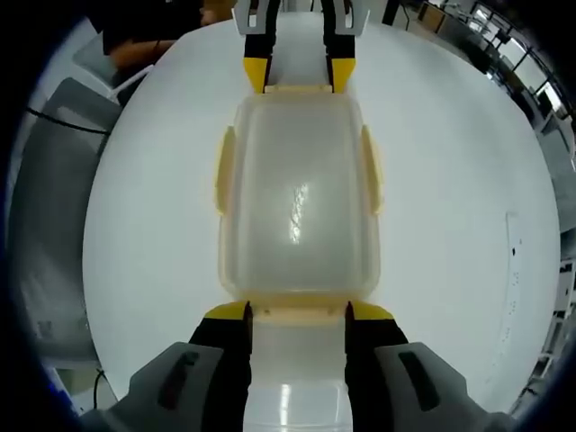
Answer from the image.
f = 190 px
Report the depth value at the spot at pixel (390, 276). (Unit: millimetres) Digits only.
124
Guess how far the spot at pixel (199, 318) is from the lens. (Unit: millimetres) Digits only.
120
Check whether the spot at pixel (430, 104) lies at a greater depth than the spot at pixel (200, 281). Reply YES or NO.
YES
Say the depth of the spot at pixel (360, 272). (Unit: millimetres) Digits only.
124
